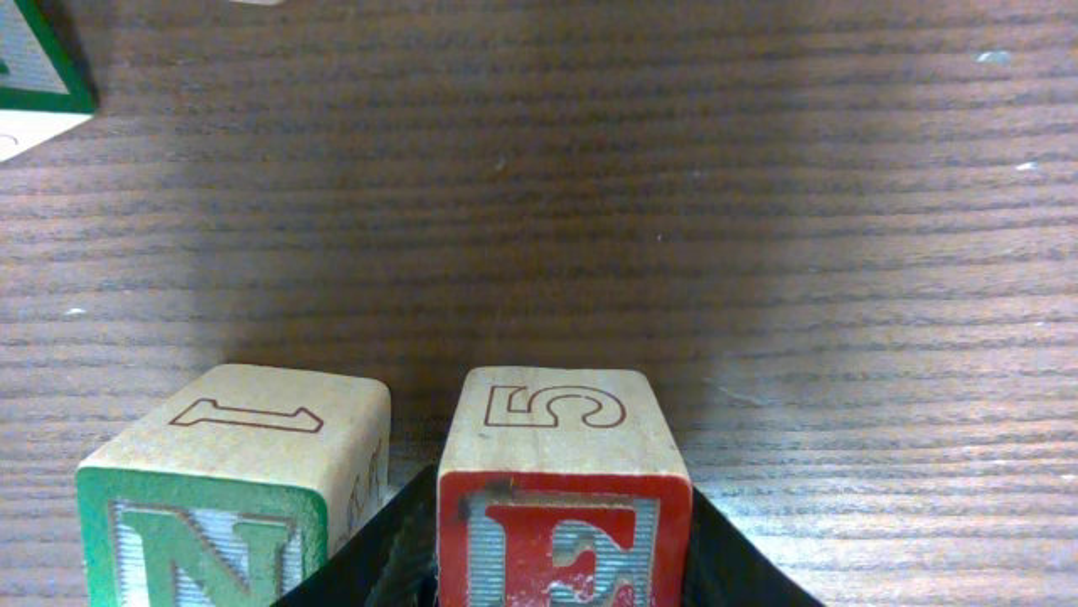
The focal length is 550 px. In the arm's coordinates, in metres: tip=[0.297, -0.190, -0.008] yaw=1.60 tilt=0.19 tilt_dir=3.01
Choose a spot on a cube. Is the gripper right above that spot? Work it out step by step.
Cube: at (563, 474)
Where the gripper would land: (537, 486)
Gap right in the image ~ 0.003 m
Gap up in the image ~ 0.022 m
Image right, in the arm's axes = (cos(yaw), sin(yaw)) = (cos(1.60), sin(1.60)) = (-0.029, 1.000)
Image up, in the arm's axes = (-sin(yaw), cos(yaw)) = (-1.000, -0.029)
Move = gap right * image right + gap up * image up = 0.003 * (-0.029, 1.000) + 0.022 * (-1.000, -0.029) = (-0.022, 0.002) m
Target = tip + move = (0.297, -0.190) + (-0.022, 0.002) = (0.275, -0.188) m
Length of the move = sqrt((-0.022)**2 + 0.002**2) = 0.022 m
Lined up (within 0.02 m)? 0.022 >= 0.02, so no
